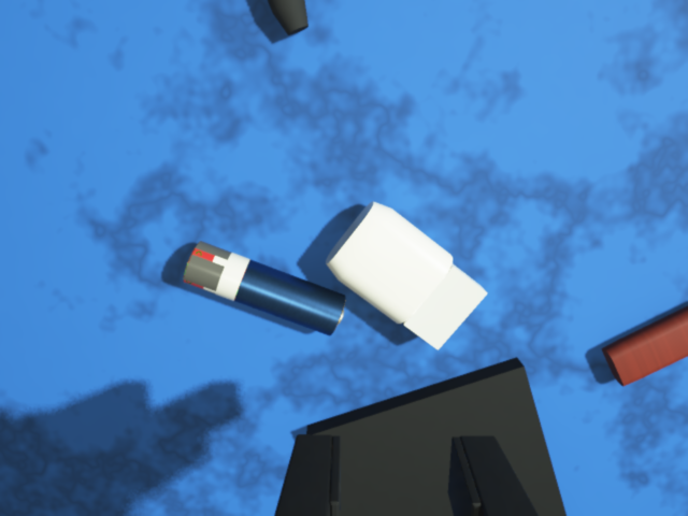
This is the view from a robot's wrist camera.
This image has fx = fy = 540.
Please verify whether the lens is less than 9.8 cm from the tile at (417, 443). No
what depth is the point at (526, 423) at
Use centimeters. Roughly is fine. 19 cm
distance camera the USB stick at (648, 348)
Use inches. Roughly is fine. 7 in
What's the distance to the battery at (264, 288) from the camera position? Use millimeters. 167 mm
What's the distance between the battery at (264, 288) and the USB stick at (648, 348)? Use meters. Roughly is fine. 0.13 m
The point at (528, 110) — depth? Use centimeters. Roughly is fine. 17 cm
